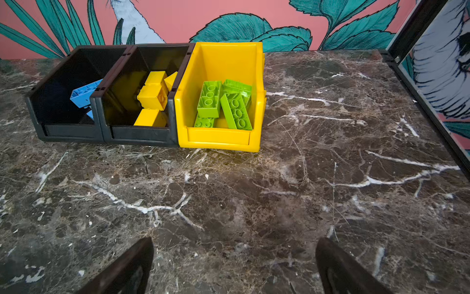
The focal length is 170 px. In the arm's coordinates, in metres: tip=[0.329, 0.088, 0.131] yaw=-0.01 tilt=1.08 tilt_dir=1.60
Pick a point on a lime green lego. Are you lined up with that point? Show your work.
Lime green lego: at (209, 98)
Spot straight below the gripper: (239, 261)
Gap right in the image ~ -0.040 m
Gap up in the image ~ 0.203 m
Image right, in the arm's axes = (cos(yaw), sin(yaw)) = (cos(-0.01), sin(-0.01)) = (1.000, -0.010)
Image up, in the arm's axes = (-sin(yaw), cos(yaw)) = (0.010, 1.000)
Move = gap right * image right + gap up * image up = -0.040 * (1.000, -0.010) + 0.203 * (0.010, 1.000) = (-0.038, 0.203) m
New position = tip + move = (0.329, 0.088) + (-0.038, 0.203) = (0.291, 0.291) m
Length of the move = sqrt((-0.038)**2 + 0.203**2) = 0.207 m
Lined up (within 0.02 m)? 0.207 >= 0.02, so no
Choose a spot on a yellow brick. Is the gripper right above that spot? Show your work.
Yellow brick: at (152, 117)
Spot straight below the gripper: (239, 261)
Gap right in the image ~ -0.136 m
Gap up in the image ~ 0.186 m
Image right, in the arm's axes = (cos(yaw), sin(yaw)) = (cos(-0.01), sin(-0.01)) = (1.000, -0.010)
Image up, in the arm's axes = (-sin(yaw), cos(yaw)) = (0.010, 1.000)
Move = gap right * image right + gap up * image up = -0.136 * (1.000, -0.010) + 0.186 * (0.010, 1.000) = (-0.134, 0.187) m
New position = tip + move = (0.329, 0.088) + (-0.134, 0.187) = (0.195, 0.275) m
Length of the move = sqrt((-0.134)**2 + 0.187**2) = 0.230 m
Lined up (within 0.02 m)? 0.230 >= 0.02, so no
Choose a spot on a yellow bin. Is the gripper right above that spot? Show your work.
Yellow bin: at (219, 61)
Spot straight below the gripper: (239, 261)
Gap right in the image ~ -0.027 m
Gap up in the image ~ 0.294 m
Image right, in the arm's axes = (cos(yaw), sin(yaw)) = (cos(-0.01), sin(-0.01)) = (1.000, -0.010)
Image up, in the arm's axes = (-sin(yaw), cos(yaw)) = (0.010, 1.000)
Move = gap right * image right + gap up * image up = -0.027 * (1.000, -0.010) + 0.294 * (0.010, 1.000) = (-0.024, 0.294) m
New position = tip + move = (0.329, 0.088) + (-0.024, 0.294) = (0.305, 0.382) m
Length of the move = sqrt((-0.024)**2 + 0.294**2) = 0.295 m
Lined up (within 0.02 m)? 0.295 >= 0.02, so no
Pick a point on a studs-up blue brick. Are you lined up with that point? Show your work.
Studs-up blue brick: at (82, 93)
Spot straight below the gripper: (239, 261)
Gap right in the image ~ -0.271 m
Gap up in the image ~ 0.237 m
Image right, in the arm's axes = (cos(yaw), sin(yaw)) = (cos(-0.01), sin(-0.01)) = (1.000, -0.010)
Image up, in the arm's axes = (-sin(yaw), cos(yaw)) = (0.010, 1.000)
Move = gap right * image right + gap up * image up = -0.271 * (1.000, -0.010) + 0.237 * (0.010, 1.000) = (-0.269, 0.240) m
New position = tip + move = (0.329, 0.088) + (-0.269, 0.240) = (0.060, 0.328) m
Length of the move = sqrt((-0.269)**2 + 0.240**2) = 0.361 m
Lined up (within 0.02 m)? 0.361 >= 0.02, so no
